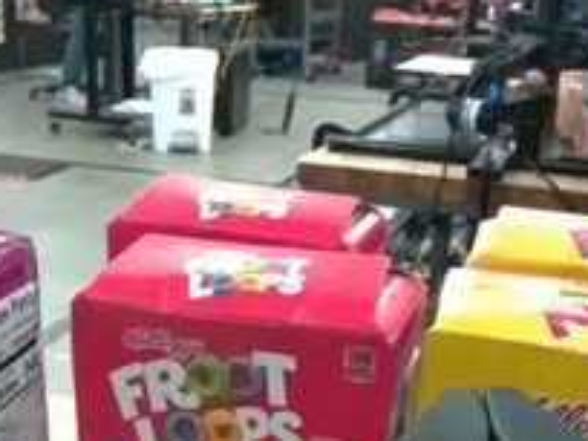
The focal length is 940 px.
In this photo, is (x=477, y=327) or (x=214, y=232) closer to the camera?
(x=477, y=327)

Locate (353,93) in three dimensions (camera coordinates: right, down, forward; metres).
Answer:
(0.352, -0.720, 5.378)

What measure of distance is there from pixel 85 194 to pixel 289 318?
427.6 cm

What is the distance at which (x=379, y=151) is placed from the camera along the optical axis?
1858 millimetres

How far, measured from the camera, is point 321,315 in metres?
0.200

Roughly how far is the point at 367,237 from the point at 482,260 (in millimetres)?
34

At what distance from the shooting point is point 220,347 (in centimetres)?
20.5

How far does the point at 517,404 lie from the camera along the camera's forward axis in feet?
0.315

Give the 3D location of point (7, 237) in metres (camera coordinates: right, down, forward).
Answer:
(-0.072, 0.005, 0.247)

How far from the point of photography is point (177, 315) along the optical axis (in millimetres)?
206

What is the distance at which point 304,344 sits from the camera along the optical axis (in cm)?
19.9

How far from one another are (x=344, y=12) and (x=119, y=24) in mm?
1269

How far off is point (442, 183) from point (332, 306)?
4.820 feet

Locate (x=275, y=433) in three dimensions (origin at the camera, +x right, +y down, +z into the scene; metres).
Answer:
(-0.004, 0.047, 0.205)

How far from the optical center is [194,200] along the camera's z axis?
276 mm

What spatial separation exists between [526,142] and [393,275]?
5.263 ft

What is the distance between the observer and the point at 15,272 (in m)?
0.243

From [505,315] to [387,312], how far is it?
26mm

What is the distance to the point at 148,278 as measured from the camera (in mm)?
213
